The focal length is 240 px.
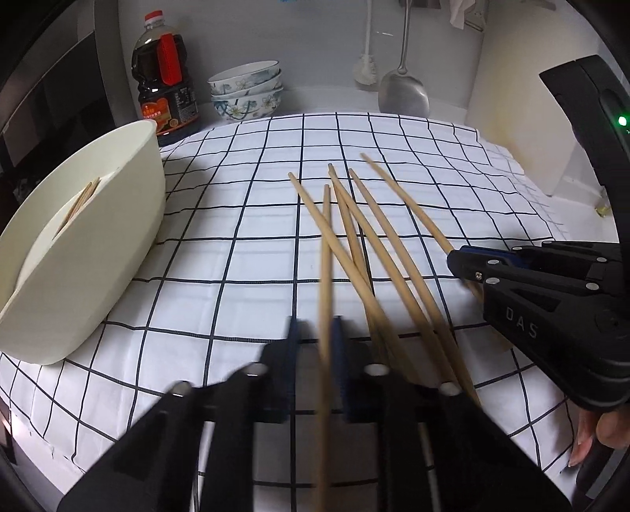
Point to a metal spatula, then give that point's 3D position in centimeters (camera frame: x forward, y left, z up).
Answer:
(404, 91), at (29.3, -14.1, 27.5)

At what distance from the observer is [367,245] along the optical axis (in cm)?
16.6

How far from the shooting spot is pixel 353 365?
8.2 cm

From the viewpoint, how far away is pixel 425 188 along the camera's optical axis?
21.6 centimetres

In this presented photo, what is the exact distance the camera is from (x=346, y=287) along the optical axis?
146mm

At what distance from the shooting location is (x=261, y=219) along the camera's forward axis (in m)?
0.186

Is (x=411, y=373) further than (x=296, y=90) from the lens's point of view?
No

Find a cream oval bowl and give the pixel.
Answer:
(79, 252)

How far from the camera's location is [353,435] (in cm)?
9.2

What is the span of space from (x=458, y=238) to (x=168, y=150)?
387 millimetres

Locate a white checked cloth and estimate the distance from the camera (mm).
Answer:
[236, 221], 184 mm

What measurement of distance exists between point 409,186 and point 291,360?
199mm

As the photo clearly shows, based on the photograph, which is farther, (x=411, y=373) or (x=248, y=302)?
(x=248, y=302)

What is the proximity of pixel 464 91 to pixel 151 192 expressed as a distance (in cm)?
58.6

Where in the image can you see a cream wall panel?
(508,99)

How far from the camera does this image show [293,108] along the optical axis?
0.384 meters

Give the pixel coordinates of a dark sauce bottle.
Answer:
(167, 79)

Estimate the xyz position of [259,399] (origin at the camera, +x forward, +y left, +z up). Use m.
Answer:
(0.068, 0.018, -0.044)

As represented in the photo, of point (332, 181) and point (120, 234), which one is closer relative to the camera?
point (120, 234)

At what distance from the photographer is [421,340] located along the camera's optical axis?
0.122 m

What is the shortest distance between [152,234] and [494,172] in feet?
1.309

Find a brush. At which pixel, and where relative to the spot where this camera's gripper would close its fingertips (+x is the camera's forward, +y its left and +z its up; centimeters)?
(366,67), offset (19.0, -9.3, 38.6)

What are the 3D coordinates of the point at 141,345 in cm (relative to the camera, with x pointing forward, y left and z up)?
(11.5, 10.7, -5.0)
